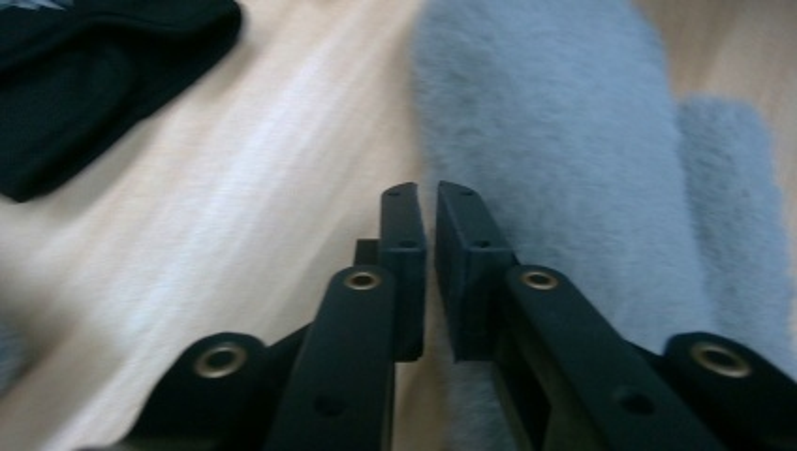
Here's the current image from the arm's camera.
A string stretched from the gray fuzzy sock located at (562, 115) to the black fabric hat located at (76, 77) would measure 145 mm.
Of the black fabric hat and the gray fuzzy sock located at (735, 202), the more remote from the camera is the gray fuzzy sock.
